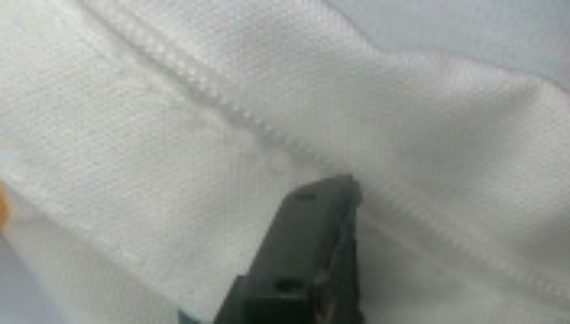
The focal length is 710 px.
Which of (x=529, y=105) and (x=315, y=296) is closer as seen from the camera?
(x=315, y=296)

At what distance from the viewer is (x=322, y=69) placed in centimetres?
9.6

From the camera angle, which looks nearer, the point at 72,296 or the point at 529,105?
the point at 529,105

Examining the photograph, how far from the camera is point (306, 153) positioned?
0.098 meters

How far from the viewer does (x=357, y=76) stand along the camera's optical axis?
0.312ft

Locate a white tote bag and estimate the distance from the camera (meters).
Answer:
[118,92], 0.101 meters

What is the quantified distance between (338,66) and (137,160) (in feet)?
0.100

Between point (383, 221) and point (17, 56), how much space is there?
0.058 meters

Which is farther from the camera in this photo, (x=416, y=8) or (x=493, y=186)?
(x=416, y=8)

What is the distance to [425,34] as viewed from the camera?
159 mm

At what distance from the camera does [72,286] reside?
124mm

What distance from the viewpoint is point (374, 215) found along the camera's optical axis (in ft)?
0.317

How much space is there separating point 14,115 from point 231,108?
0.037 metres

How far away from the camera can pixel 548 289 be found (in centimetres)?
9.2

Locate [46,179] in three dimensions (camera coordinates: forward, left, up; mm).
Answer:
(109, 34, -3)

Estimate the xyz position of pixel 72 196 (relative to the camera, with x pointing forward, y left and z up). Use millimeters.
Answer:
(106, 29, -5)

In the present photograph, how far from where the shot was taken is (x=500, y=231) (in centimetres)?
9.4

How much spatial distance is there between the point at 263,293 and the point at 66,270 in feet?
0.207
